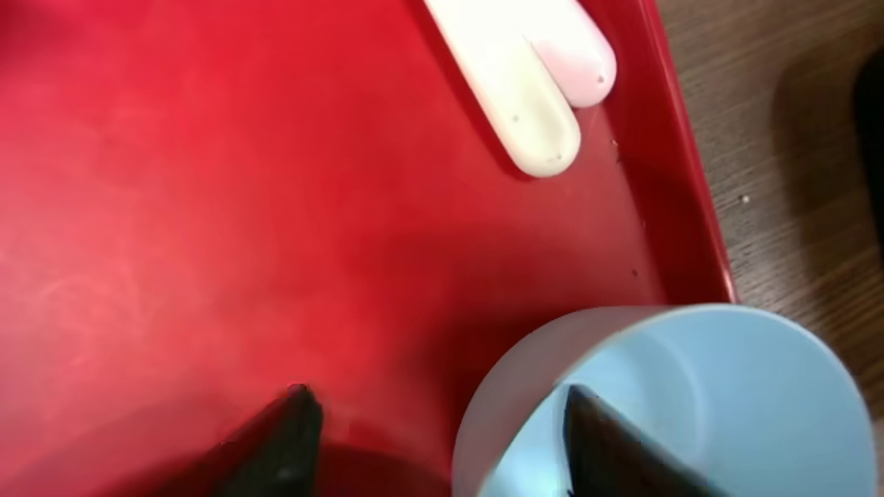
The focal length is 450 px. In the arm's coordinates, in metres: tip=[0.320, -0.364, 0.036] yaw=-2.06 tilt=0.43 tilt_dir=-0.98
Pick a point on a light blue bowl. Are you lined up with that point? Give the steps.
Light blue bowl: at (720, 377)
Going straight down, the gripper lands at: (409, 348)
Gap right in the picture ≈ 0.102 m
Gap up in the picture ≈ -0.011 m
Picture right, in the arm's axes = (cos(yaw), sin(yaw)) = (cos(-2.06), sin(-2.06)) = (-0.470, -0.883)
Picture up, in the arm's axes = (-sin(yaw), cos(yaw)) = (0.883, -0.470)
Move = gap right × picture right + gap up × picture up = 0.102 × (-0.470, -0.883) + (-0.011) × (0.883, -0.470) = (-0.058, -0.085) m
Target = tip + move = (0.320, -0.364) + (-0.058, -0.085) = (0.262, -0.449) m
Distance to move = √((-0.058)² + (-0.085)²) = 0.103 m
Lined up (within 0.02 m)? 0.103 ≥ 0.02, so no
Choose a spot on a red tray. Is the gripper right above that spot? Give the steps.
Red tray: at (278, 225)
Going straight down, the gripper lands at: (409, 348)
Gap right in the picture ≈ -0.038 m
Gap up in the picture ≈ 0.037 m
Picture right, in the arm's axes = (cos(yaw), sin(yaw)) = (cos(-2.06), sin(-2.06)) = (-0.470, -0.883)
Picture up, in the arm's axes = (-sin(yaw), cos(yaw)) = (0.883, -0.470)
Move = gap right × picture right + gap up × picture up = -0.038 × (-0.470, -0.883) + 0.037 × (0.883, -0.470) = (0.051, 0.016) m
Target = tip + move = (0.320, -0.364) + (0.051, 0.016) = (0.371, -0.348) m
Distance to move = √(0.051² + 0.016²) = 0.053 m
Lined up (within 0.02 m)? 0.053 ≥ 0.02, so no
